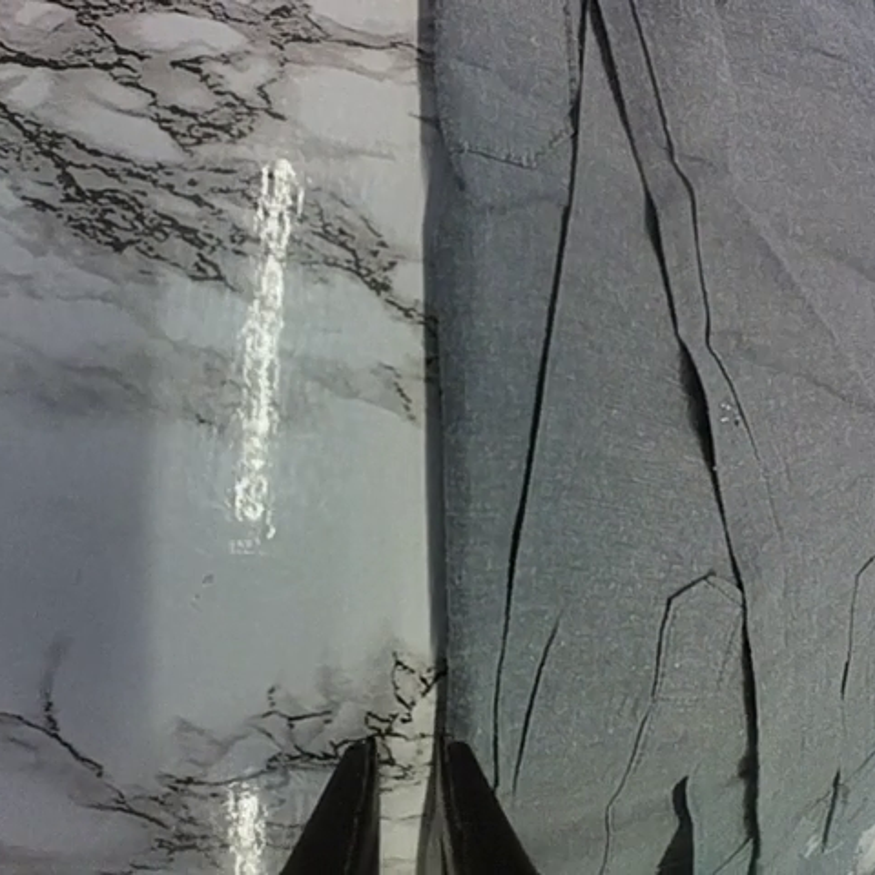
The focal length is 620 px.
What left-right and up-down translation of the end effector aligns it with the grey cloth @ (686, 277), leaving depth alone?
Right by 6.5 cm; up by 6.9 cm.

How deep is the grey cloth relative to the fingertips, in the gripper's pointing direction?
Roughly 7.4 cm.

